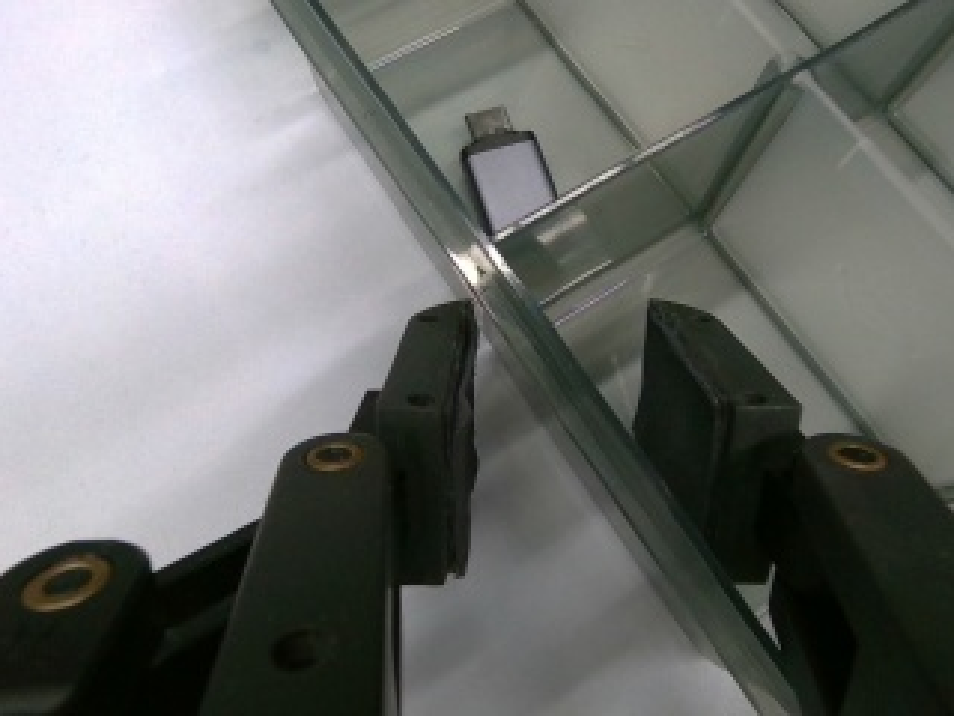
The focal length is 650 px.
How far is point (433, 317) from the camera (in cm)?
8.8
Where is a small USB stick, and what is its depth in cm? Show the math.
Pixel: (502, 159)
Edges: (468, 178), (541, 153)
Apparent size = sqrt((541 - 468)^2 + (178 - 153)^2) = 77 px
Real size: about 1.4 cm
Depth = focal length * real size / apparent size = 650 * 1.4 / 77 = 11.8 cm
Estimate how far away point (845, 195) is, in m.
0.088
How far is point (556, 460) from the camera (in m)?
0.109
